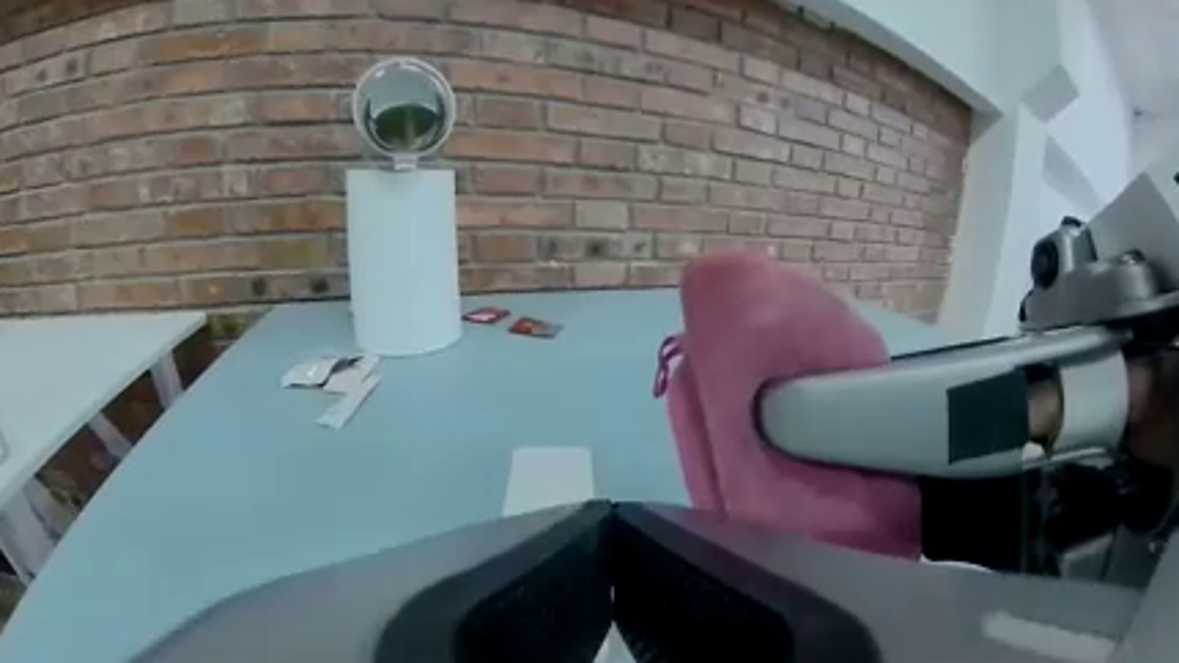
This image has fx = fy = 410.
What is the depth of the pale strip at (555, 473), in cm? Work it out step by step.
Real size ≈ 6.2 cm
Edge pixels: (507, 483), (591, 467)
Size in the image = √((591 − 507)² + (483 − 467)²) = 86 px
Distance from the camera = focal length × real size / size in the image = 410 × 6.2 / 86 = 29.6 cm
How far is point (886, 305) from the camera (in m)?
1.23
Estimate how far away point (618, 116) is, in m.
0.74
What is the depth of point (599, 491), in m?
0.27
